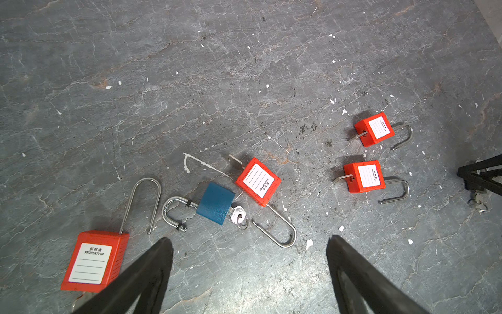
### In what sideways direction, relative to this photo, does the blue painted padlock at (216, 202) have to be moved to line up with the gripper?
Right

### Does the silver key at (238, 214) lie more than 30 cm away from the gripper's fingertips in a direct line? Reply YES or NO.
NO

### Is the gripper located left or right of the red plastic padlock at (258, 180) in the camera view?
Left

